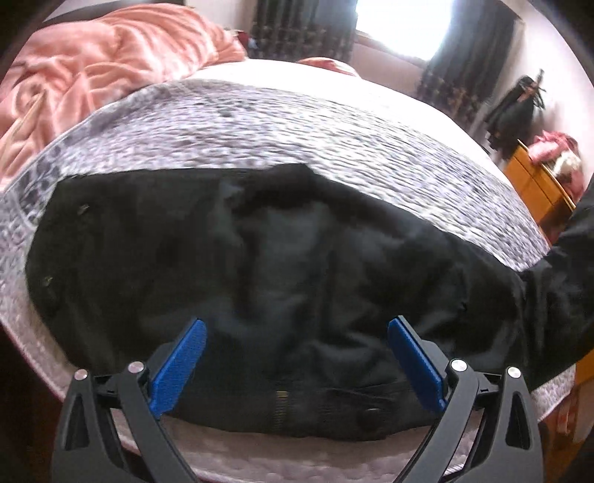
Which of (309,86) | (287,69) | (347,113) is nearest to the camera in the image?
(347,113)

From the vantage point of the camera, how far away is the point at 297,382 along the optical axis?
0.506 feet

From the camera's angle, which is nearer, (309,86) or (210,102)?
(210,102)

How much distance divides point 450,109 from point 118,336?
376.2 centimetres

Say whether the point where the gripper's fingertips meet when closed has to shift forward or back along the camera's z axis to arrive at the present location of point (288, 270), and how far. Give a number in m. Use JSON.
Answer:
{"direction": "forward", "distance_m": 0.053}

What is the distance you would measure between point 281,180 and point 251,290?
0.374 ft

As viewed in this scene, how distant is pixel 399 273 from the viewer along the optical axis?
0.196 meters

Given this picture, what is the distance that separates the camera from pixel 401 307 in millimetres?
187

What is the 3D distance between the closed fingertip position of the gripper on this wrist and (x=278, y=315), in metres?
0.039

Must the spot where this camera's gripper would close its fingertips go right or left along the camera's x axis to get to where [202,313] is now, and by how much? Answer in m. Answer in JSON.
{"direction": "left", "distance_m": 0.074}

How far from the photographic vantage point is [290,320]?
0.548ft

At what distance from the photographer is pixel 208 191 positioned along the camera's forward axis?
0.669 feet

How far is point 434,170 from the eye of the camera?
40.1cm

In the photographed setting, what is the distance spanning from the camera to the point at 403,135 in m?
0.489

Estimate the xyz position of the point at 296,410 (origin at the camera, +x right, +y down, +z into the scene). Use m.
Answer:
(0.000, 0.111, 0.133)

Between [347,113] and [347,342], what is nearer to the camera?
[347,342]

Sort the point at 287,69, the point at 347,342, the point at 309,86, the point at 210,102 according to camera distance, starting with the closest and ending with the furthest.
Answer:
the point at 347,342 < the point at 210,102 < the point at 309,86 < the point at 287,69

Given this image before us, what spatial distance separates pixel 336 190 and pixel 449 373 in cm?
20.5

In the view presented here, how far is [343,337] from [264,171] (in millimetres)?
179

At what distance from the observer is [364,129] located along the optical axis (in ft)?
1.461

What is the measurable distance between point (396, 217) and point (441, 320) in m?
0.116

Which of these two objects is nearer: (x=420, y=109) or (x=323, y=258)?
(x=323, y=258)

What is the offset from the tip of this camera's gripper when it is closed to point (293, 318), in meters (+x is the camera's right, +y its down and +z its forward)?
(-0.002, 0.016, 0.038)

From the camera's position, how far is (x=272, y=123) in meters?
0.379

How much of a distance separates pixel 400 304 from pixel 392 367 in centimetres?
5.7

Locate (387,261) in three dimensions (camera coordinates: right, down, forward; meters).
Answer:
(0.084, 0.008, 0.199)

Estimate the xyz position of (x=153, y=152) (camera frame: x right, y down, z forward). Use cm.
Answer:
(-22.4, -15.8, 28.1)
